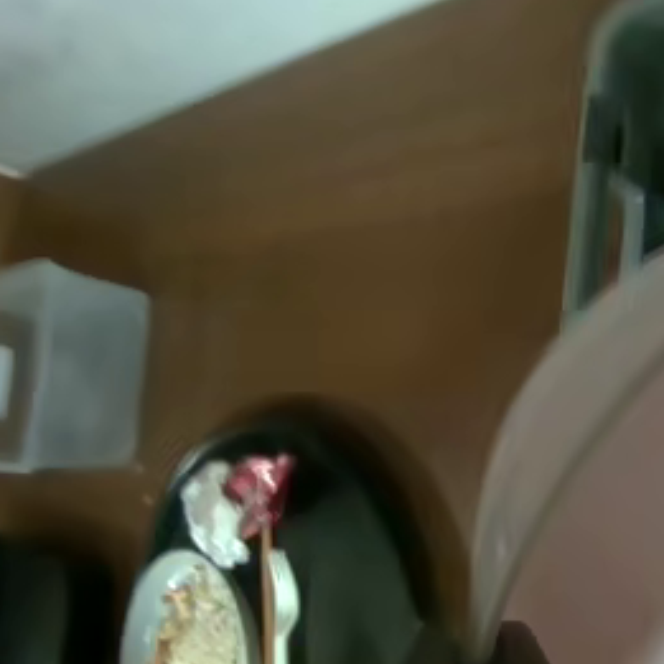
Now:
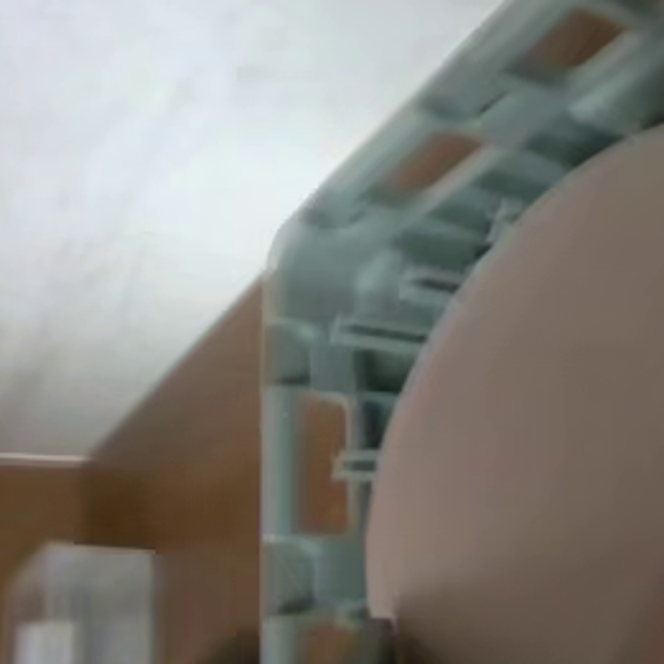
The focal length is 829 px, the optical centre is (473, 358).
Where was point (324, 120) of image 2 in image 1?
out of view
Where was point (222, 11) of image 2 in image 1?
out of view
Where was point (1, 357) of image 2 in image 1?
[7, 35]
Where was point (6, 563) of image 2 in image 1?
out of view
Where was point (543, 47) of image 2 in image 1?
out of view
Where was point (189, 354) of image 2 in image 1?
[228, 89]
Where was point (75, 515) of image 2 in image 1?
out of view
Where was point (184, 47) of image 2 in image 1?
out of view
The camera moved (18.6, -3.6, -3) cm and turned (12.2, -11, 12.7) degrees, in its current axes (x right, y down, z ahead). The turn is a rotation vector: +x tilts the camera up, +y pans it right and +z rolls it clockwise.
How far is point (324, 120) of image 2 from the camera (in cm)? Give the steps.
In image 1: out of view, so can't triangulate
Depth by eye ~ 49.5 cm
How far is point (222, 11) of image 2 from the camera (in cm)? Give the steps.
In image 1: out of view, so can't triangulate
Depth by eye ~ 40.6 cm
